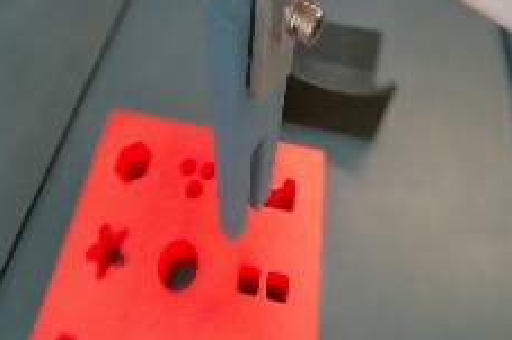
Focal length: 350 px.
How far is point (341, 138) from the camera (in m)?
0.419
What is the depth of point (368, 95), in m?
0.370
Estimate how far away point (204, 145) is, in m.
0.362
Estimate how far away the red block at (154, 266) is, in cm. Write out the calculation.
Actual size ~ 22.8 cm
Endpoints: (60, 263), (320, 273)
Size in the image = sqrt((320 - 60)**2 + (273 - 263)**2) = 260 px
Distance = focal length * actual size / size in the image = 350 * 22.8 / 260 = 30.7 cm
